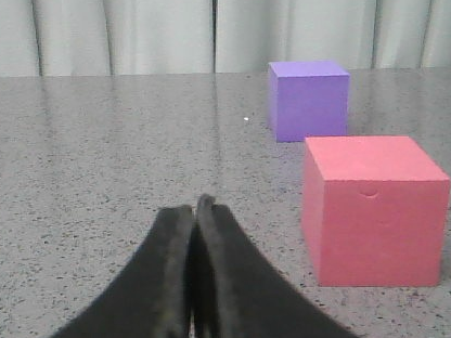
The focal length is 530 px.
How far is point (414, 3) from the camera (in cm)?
66.3
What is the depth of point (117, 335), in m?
0.07
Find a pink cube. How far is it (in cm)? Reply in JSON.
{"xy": [376, 193], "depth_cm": 25.9}
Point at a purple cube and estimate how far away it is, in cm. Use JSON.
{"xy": [308, 90], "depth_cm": 45.3}
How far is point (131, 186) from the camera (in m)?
0.40
